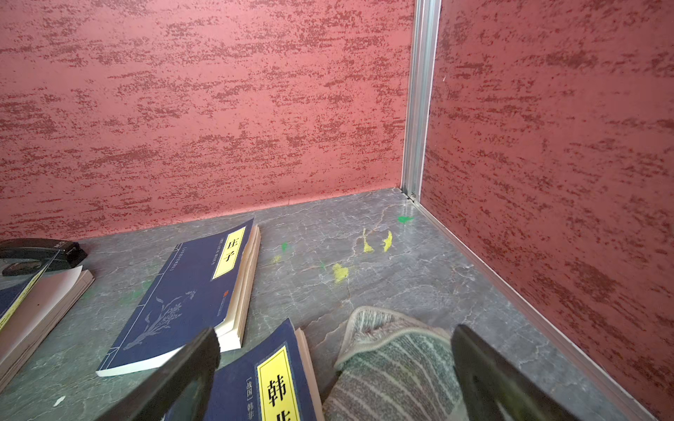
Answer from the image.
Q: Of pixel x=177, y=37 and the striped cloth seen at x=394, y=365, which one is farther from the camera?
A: pixel x=177, y=37
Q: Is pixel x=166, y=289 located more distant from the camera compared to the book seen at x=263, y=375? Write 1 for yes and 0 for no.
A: 1
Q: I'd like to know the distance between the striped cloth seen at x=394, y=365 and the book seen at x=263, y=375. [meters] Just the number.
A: 0.11
